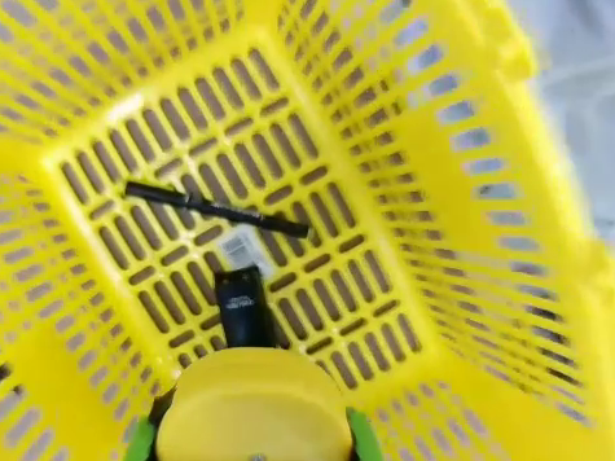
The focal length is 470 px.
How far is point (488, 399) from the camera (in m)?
0.27
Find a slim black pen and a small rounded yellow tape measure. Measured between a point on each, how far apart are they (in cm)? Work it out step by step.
Slim black pen: pixel (214, 211), depth ≈ 30.6 cm
Small rounded yellow tape measure: pixel (253, 437), depth ≈ 11.8 cm
Gap in the image plane ≈ 9.4 cm
Depth gap = 30.6 − 11.8 = 18.8 cm
Total distance = √(gap in the image plane² + depth gap²) = √(9.4² + 18.8²) = 21.0 cm
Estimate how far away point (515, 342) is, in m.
0.22
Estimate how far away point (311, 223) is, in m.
0.32
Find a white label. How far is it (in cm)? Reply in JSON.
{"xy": [242, 247], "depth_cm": 31.6}
